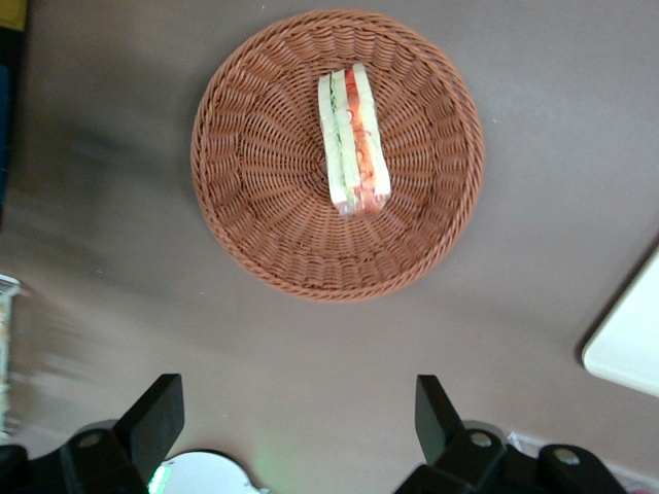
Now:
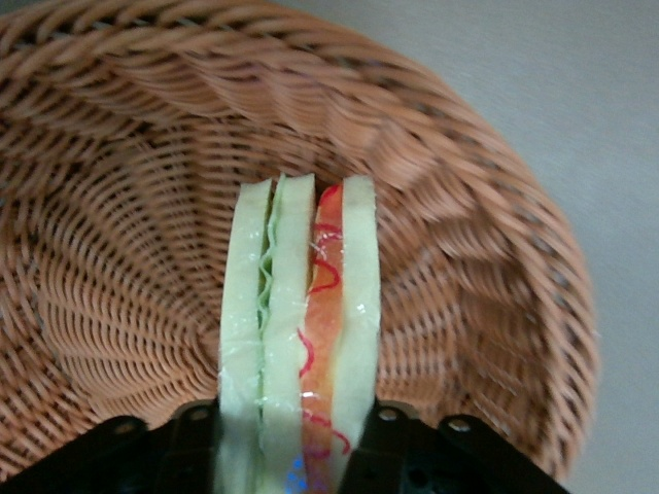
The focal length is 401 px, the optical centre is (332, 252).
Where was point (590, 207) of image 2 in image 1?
[468, 59]
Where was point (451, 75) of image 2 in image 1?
[396, 21]
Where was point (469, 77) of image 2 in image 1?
[403, 20]
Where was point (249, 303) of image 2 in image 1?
[345, 104]
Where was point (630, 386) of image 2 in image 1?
[521, 144]
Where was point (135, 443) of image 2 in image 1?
on the gripper
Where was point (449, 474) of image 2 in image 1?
on the gripper
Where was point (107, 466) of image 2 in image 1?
on the gripper
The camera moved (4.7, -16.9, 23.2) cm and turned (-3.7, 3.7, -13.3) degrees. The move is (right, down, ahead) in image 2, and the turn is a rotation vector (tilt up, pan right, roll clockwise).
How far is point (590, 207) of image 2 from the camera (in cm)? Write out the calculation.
Same point in image 1: (468, 59)
Lens distortion: small
With the camera's turn undone = (468, 59) rotated by (3.7, -3.7, 13.3) degrees = (487, 66)
Parallax in y = 66 - 207 = -141 px
Pixels from centre = 66 - 252 = -186 px
Depth = (focal length * move down - pixels from centre * move ahead) / parallax = (401 * (-16.9) - (-186) * 23.2) / (-141) = (-6776.9 - (-4315.2)) / (-141) = -2461.7 / (-141) = 17.5 cm
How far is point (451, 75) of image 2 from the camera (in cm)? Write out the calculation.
Same point in image 1: (396, 21)
Lens distortion: small
With the camera's turn undone = (396, 21) rotated by (3.7, -3.7, 13.3) degrees = (427, 7)
Parallax in y = 7 - 75 = -68 px
Pixels from centre = 7 - 252 = -245 px
Depth = (focal length * move down - pixels from centre * move ahead) / parallax = (401 * (-16.9) - (-245) * 23.2) / (-68) = (-6776.9 - (-5684)) / (-68) = -1092.9 / (-68) = 16.1 cm
